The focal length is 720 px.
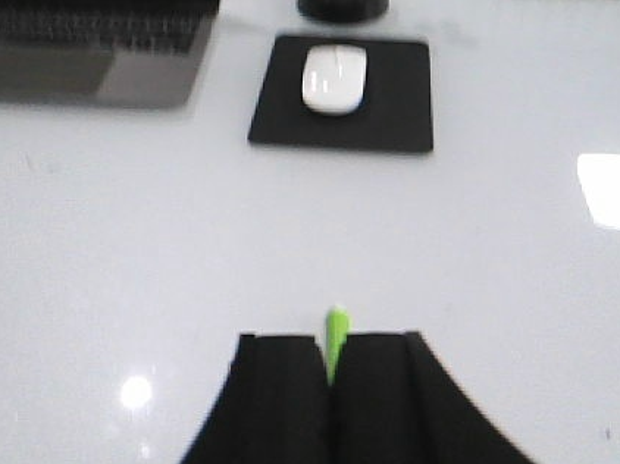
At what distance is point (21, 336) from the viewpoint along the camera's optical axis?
481mm

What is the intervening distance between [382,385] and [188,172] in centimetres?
51.1

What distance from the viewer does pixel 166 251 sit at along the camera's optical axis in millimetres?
534

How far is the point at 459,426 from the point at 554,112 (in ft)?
2.031

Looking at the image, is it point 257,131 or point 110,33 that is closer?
point 257,131

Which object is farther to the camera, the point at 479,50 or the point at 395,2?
the point at 395,2

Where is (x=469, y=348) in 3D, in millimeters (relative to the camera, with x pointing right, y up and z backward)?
(104, -76, -476)

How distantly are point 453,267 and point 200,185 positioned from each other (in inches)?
8.34

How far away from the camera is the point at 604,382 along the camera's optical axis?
0.458 meters

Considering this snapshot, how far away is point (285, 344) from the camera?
11.1 cm

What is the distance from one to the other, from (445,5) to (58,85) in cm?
43.1

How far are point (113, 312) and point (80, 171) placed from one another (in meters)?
0.156

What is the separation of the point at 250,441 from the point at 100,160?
0.550 metres

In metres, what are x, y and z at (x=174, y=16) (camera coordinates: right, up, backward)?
(-0.146, 0.231, -0.768)

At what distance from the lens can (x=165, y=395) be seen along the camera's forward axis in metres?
0.451

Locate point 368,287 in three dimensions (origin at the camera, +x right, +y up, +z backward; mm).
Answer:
(41, -39, -512)

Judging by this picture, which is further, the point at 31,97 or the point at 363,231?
the point at 31,97

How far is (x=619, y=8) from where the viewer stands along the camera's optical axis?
80.7cm

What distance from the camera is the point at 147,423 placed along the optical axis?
1.438 feet

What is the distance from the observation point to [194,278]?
1.698 ft

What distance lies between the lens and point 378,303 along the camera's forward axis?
0.502 m

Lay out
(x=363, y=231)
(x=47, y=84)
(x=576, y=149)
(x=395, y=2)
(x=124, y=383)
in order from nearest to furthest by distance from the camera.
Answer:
1. (x=124, y=383)
2. (x=363, y=231)
3. (x=576, y=149)
4. (x=47, y=84)
5. (x=395, y=2)

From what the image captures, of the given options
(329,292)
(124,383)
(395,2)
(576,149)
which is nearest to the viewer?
(124,383)
